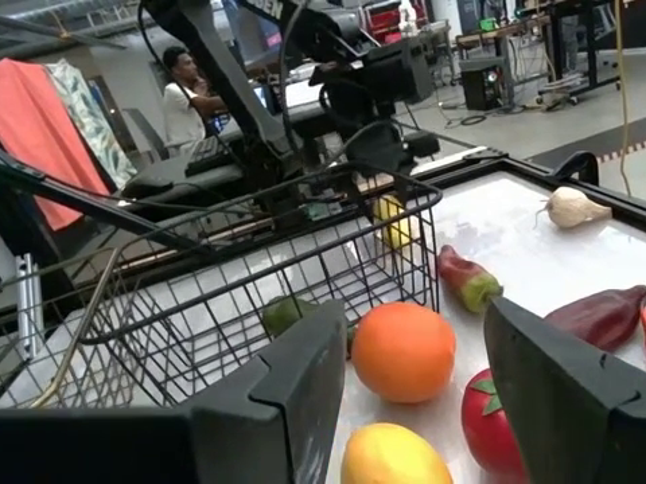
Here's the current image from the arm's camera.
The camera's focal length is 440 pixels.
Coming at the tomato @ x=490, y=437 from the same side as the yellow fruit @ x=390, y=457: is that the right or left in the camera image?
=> left
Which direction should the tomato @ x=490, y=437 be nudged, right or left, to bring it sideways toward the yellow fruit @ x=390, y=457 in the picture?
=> left
